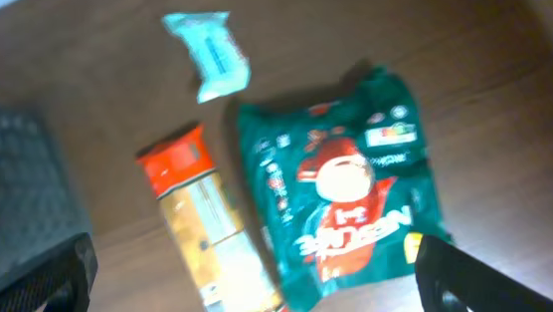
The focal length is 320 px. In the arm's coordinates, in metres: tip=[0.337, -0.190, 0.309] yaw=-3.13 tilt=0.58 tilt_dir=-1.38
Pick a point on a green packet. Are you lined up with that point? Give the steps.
Green packet: pixel (337, 170)
Spot straight below the gripper: (286, 197)
Offset right in the image ≈ 0.052 m
Offset up in the image ≈ 0.027 m
Image right, in the arm's axes = (cos(yaw), sin(yaw)) = (cos(-3.13), sin(-3.13)) = (-1.000, -0.012)
Image up, in the arm's axes = (-sin(yaw), cos(yaw)) = (0.012, -1.000)
Move = offset right · image right + offset up · image up = 0.052 · (-1.000, -0.012) + 0.027 · (0.012, -1.000) = (-0.052, -0.028) m
New position = tip + move = (0.337, -0.190) + (-0.052, -0.028) = (0.285, -0.218) m
Distance to move = √((-0.052)² + (-0.028)²) = 0.059 m
Lined up (within 0.02 m)? 0.059 ≥ 0.02, so no
